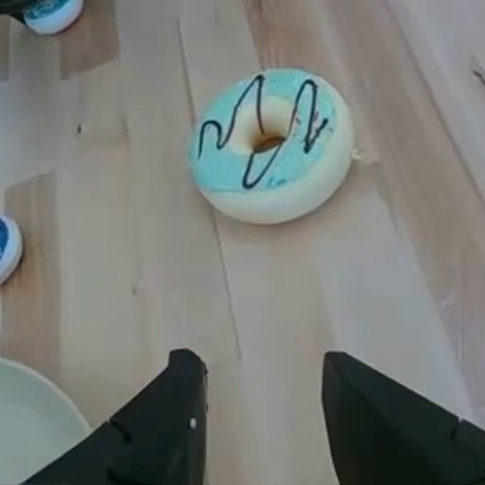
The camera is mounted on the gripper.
Q1. Please report the distance between the lens and the tiny pale donut at (272,133). [m] Round it.
A1. About 0.27 meters

Q2. how wide the tiny pale donut at (272,133) is? [m] Round it.
A2. About 0.08 meters

